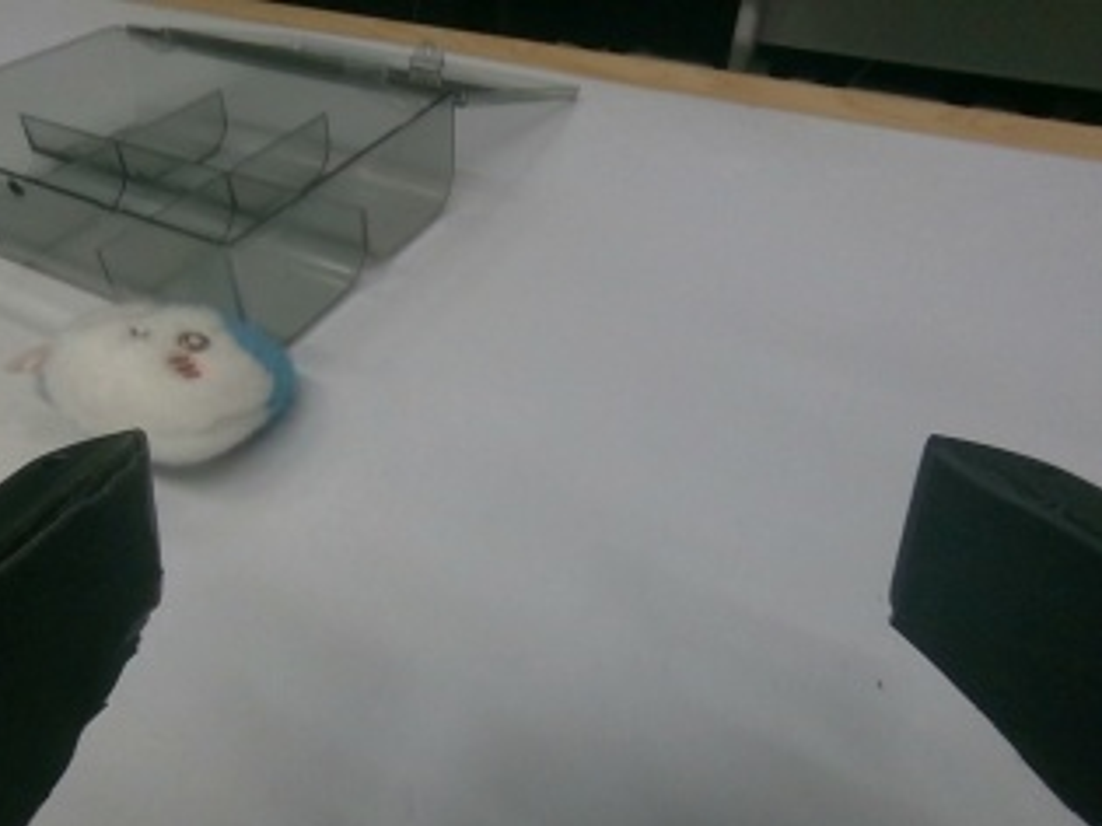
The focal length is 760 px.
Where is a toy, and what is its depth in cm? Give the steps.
Pixel: (162, 383)
Endpoints: (65, 332), (266, 422)
Span in pixels = sqrt((266 - 65)**2 + (422 - 332)**2) = 220 px
Physical span ~ 5.7 cm
Distance from the camera = focal length * physical span / span in pixels = 760 * 5.7 / 220 = 19.7 cm
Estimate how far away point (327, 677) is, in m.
0.162
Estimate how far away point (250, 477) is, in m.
0.204
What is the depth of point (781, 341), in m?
0.243
